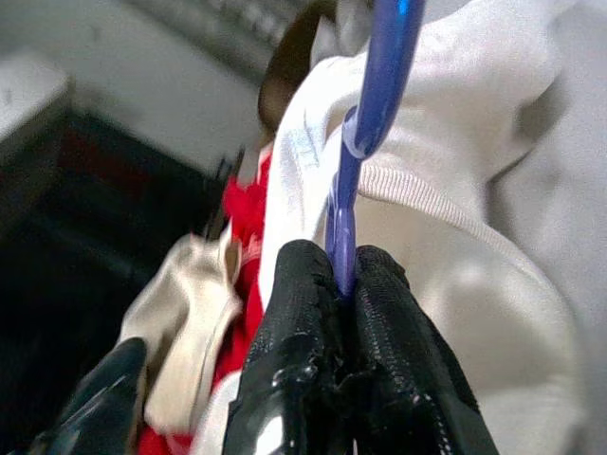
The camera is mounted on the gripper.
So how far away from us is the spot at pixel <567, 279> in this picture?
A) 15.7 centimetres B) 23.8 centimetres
A
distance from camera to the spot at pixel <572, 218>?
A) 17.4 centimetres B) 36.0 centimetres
A
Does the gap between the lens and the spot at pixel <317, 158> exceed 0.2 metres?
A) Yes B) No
B
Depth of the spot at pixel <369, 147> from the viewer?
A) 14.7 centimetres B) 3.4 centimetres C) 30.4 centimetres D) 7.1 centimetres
D
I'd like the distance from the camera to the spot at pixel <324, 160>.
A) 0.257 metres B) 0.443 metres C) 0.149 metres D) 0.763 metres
C
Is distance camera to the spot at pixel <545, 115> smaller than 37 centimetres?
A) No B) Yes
B
